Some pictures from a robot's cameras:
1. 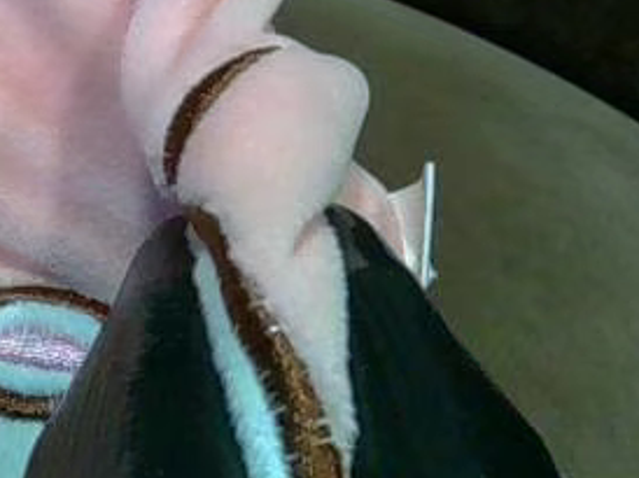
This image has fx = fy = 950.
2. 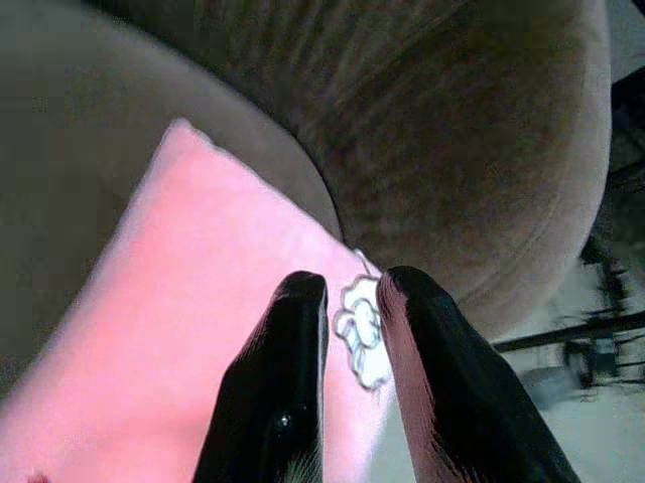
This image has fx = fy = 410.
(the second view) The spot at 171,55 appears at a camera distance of 52.0 centimetres.
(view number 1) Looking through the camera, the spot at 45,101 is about 11.2 centimetres away.
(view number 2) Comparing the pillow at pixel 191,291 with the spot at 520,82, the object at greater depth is the spot at 520,82.
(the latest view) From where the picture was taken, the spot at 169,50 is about 52.2 centimetres away.
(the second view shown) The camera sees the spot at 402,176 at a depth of 42.7 centimetres.
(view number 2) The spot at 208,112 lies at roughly 51.3 centimetres from the camera.
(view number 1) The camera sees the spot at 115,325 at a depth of 7.5 centimetres.
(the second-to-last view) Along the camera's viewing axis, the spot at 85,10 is 11.2 centimetres out.
